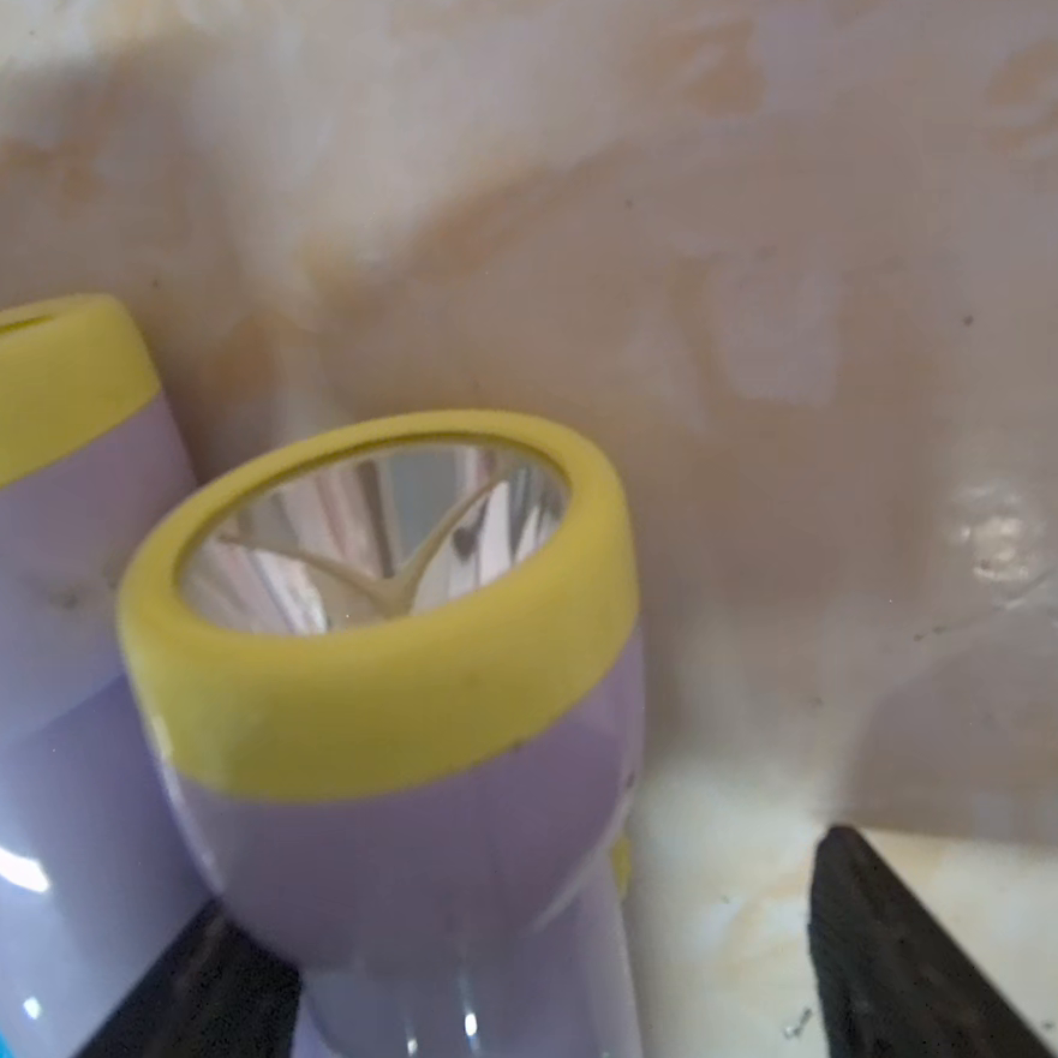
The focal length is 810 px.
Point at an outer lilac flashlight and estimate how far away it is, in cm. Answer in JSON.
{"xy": [418, 729], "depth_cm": 5.9}
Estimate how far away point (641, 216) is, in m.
0.086
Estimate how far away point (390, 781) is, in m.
0.060
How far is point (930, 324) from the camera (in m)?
0.084
